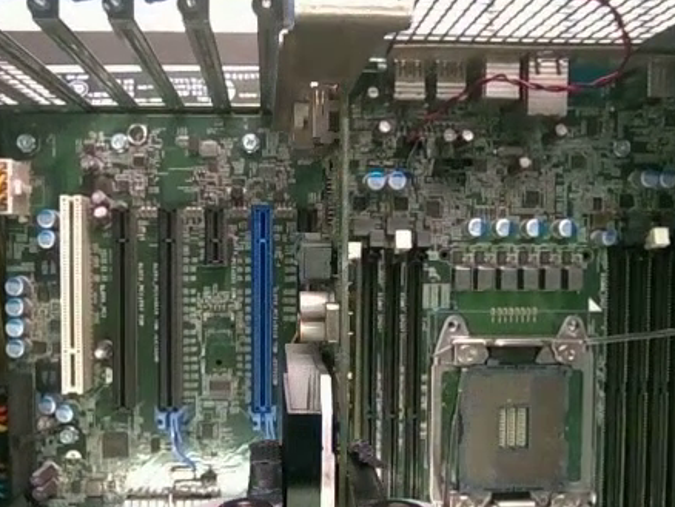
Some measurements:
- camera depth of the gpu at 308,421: 13 cm.
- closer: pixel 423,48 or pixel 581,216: Pixel 423,48.
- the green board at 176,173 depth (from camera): 27 cm.
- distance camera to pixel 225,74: 22 cm.
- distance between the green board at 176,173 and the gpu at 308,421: 17 cm.
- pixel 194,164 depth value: 27 cm.
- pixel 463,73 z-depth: 27 cm.
